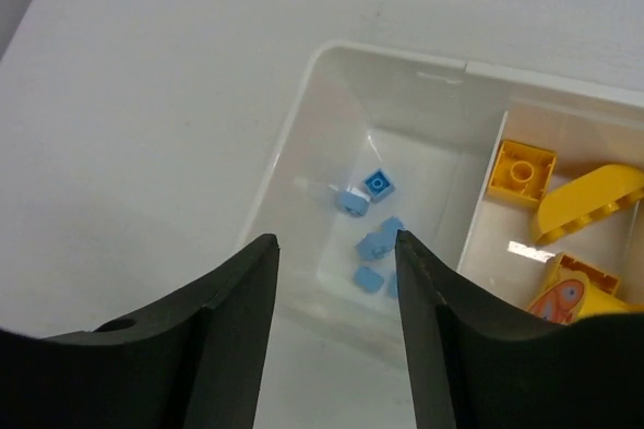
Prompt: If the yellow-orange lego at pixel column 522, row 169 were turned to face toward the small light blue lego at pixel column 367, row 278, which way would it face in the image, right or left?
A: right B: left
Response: B

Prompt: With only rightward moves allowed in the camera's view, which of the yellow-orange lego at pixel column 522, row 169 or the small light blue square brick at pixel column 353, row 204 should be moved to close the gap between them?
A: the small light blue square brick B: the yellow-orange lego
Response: A

